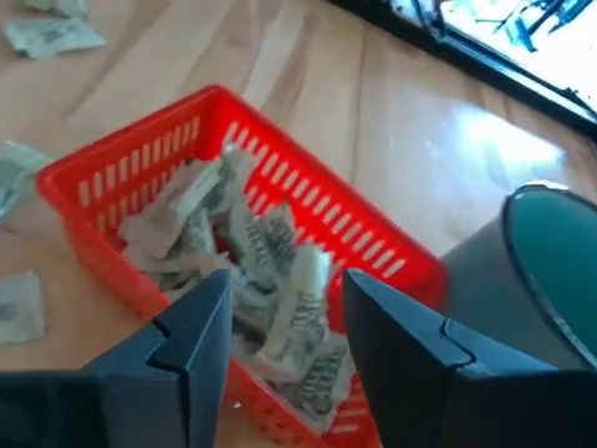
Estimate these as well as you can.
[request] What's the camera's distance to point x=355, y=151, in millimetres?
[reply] About 323 millimetres from the camera.
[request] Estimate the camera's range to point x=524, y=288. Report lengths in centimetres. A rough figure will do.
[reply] Estimated at 16 centimetres.
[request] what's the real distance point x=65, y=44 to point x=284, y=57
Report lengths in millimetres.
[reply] The distance is about 178 millimetres.
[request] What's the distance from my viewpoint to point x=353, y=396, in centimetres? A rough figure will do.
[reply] It's about 16 centimetres away.
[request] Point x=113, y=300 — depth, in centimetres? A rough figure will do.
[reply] 17 centimetres or so.
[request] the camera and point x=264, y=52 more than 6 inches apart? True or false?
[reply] true
